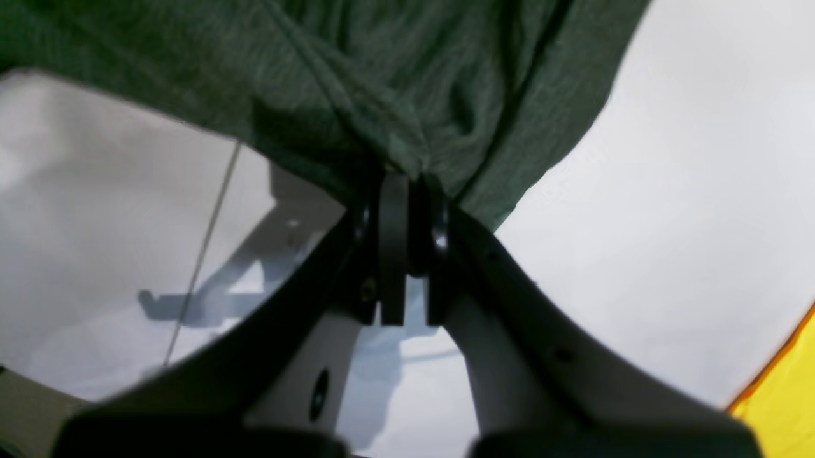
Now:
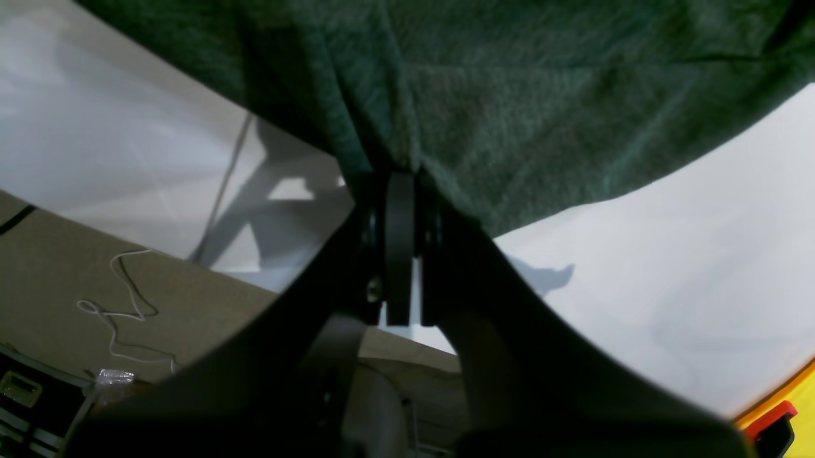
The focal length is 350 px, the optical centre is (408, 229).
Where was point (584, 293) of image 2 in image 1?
[463, 397]
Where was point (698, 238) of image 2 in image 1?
hidden
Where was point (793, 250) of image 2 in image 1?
[612, 347]
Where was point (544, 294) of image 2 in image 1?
[431, 402]
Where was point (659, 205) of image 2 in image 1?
hidden
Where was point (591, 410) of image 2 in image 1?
on the gripper
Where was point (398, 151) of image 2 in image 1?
moved
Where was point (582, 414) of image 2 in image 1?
on the gripper
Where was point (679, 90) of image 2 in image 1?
hidden
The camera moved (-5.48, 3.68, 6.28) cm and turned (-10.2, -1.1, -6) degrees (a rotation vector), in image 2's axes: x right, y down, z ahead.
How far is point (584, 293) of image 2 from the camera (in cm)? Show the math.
In image 1: (463, 397)
Lens distortion: small
With the camera's turn undone = (463, 397) rotated by (10.2, 1.1, 6) degrees = (452, 331)
Parallax in x = 452 - 584 = -132 px
Pixels from centre = 452 - 408 = 44 px
Depth = (focal length × move right - pixels from centre × move ahead) / parallax = (350 × (-5.48) - 44 × 6.28) / (-132) = (-1918 - 276.32) / (-132) = -2194.32 / (-132) = 16.6 cm
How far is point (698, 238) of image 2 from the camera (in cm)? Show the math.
In image 1: hidden, so can't triangulate
Estimated depth ≈ 15.1 cm
